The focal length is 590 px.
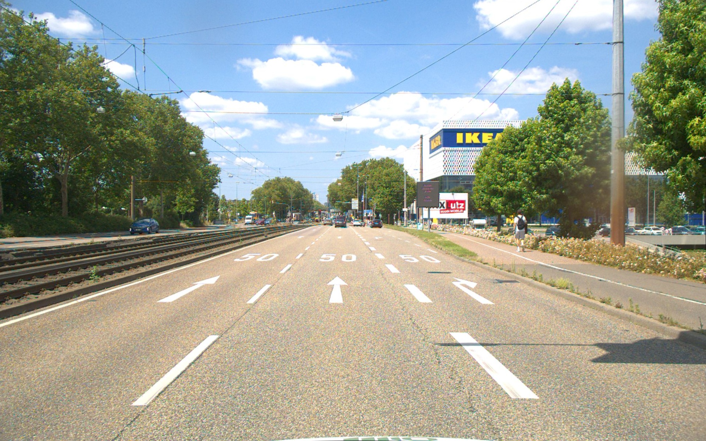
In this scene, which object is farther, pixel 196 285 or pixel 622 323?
pixel 196 285

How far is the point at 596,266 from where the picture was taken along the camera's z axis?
17.7 metres

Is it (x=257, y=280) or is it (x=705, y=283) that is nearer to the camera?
(x=705, y=283)

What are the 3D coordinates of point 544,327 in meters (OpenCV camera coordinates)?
(2.76, 1.58, 8.86)

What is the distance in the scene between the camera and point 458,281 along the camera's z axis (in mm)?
15368

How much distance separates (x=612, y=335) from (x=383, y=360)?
355cm

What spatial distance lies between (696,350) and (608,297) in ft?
14.2

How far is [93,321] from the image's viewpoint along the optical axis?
9.28 metres

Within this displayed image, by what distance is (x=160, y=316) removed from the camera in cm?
969

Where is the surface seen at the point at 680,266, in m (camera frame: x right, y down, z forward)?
(7.76, 1.14, 14.32)

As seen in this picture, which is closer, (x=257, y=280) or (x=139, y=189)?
(x=257, y=280)

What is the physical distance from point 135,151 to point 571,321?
51.6 metres

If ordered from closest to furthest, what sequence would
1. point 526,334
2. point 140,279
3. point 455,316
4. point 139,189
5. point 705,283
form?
point 526,334 < point 455,316 < point 705,283 < point 140,279 < point 139,189

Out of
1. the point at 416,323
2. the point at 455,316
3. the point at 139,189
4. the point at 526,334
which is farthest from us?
the point at 139,189

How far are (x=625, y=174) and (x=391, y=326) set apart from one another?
15.5 metres

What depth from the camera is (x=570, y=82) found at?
27.3 m

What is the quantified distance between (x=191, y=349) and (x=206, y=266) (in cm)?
1255

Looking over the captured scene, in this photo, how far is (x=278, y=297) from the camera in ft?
39.8

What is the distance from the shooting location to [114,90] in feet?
182

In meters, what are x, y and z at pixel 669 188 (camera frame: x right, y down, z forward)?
(7.66, -0.67, 14.65)

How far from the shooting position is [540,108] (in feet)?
89.9

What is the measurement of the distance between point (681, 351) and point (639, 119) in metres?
9.15

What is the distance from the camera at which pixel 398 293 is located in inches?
504
